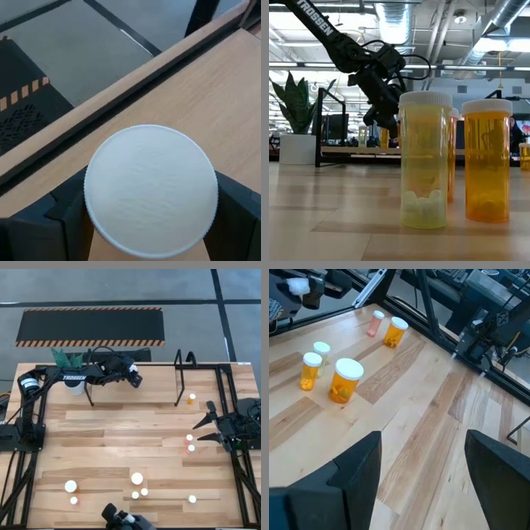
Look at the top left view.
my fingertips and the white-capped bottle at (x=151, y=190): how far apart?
About 1.3 inches.
